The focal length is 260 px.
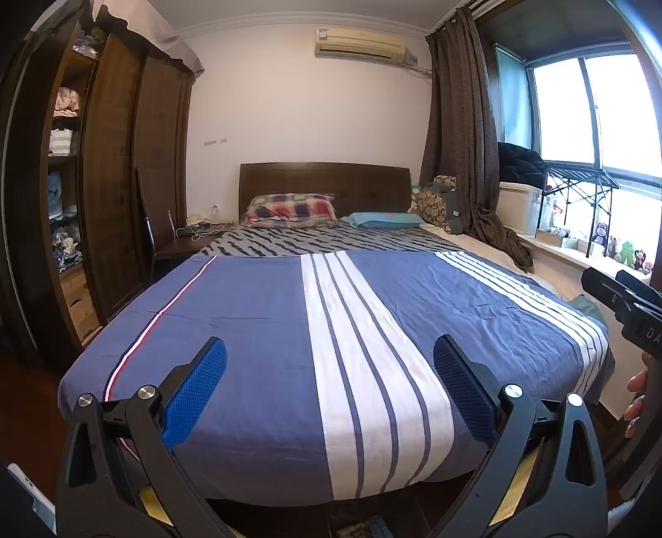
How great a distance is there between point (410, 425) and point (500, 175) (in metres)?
1.706

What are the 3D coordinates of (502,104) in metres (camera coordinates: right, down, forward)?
(1.391, -1.332, 1.417)

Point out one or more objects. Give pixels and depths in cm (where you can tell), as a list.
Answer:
- bed [257, 315]: 59.5 cm
- floor [296, 519]

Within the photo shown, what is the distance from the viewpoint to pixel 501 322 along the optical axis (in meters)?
0.548

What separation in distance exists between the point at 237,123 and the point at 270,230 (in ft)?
3.650

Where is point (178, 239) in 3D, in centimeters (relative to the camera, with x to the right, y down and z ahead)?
(-115.8, -20.9, 166.7)

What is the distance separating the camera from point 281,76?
5.811 feet

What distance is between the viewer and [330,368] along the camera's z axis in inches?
16.63

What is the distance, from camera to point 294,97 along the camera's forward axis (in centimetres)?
186.0

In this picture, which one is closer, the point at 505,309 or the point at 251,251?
the point at 505,309

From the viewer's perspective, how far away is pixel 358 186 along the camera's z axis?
2.097 m

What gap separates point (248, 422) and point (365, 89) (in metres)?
2.458

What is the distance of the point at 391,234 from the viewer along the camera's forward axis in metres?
1.633

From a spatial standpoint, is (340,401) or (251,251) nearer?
(340,401)

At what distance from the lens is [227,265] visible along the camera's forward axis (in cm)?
96.1

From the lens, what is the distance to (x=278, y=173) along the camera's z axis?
6.560 ft

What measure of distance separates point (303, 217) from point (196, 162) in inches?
47.56

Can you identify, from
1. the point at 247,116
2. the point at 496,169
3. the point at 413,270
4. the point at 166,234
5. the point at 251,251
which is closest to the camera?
the point at 413,270
